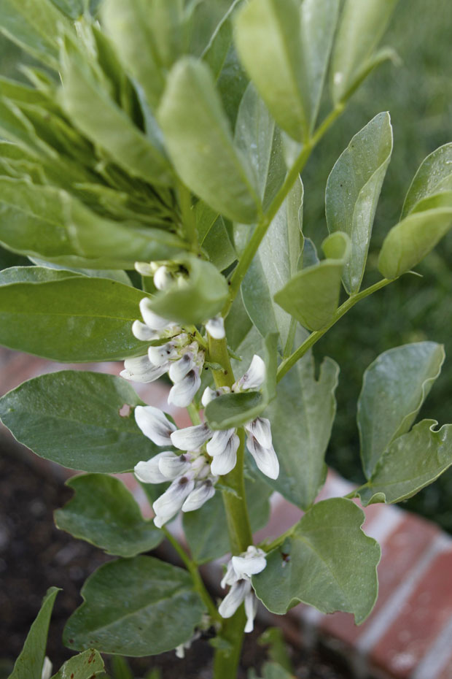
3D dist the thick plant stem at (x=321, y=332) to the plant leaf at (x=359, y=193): 55 millimetres
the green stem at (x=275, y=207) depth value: 358 millimetres
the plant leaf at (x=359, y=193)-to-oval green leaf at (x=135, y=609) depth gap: 81 millimetres
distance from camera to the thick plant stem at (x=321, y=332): 394 millimetres
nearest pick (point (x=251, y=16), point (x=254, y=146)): point (x=251, y=16)
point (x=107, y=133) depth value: 316 millimetres
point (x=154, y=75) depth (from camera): 319 millimetres
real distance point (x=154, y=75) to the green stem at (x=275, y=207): 63 millimetres
